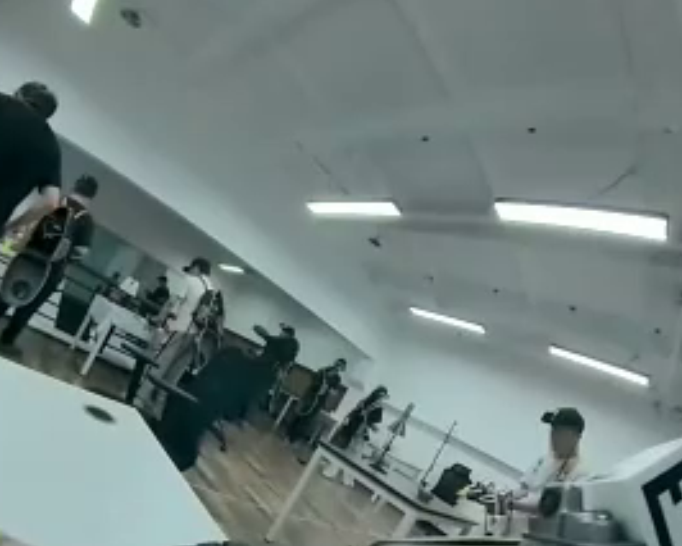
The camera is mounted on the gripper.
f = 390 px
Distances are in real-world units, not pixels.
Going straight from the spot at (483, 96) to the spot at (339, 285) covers 3220 mm.
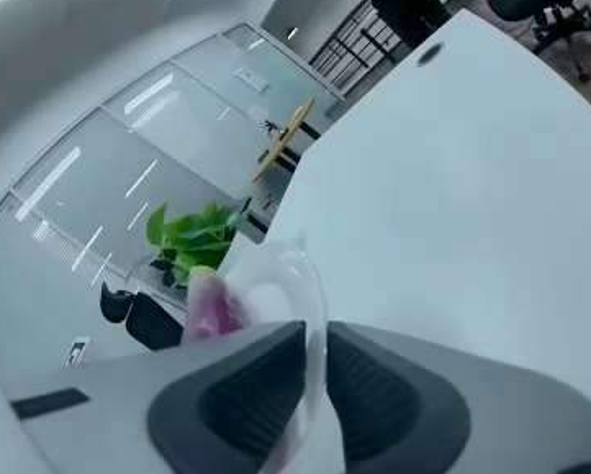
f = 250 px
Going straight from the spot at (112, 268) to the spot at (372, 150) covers 2187 mm.
